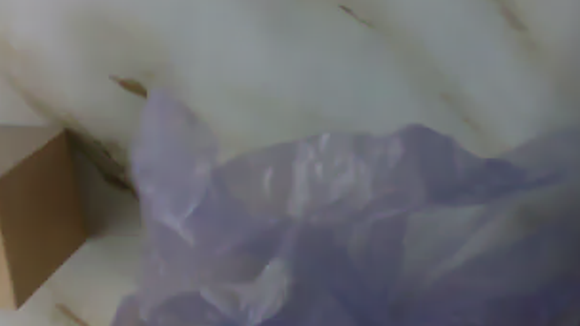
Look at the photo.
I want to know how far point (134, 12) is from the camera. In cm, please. Maybe 36.3 cm.
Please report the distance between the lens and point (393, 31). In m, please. Looks like 0.336 m.
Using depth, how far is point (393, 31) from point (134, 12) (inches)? Around 4.3 in, point to point.
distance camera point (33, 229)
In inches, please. Close to 14.9 in.
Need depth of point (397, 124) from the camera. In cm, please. I'd estimate 35.2 cm.
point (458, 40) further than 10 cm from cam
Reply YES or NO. YES
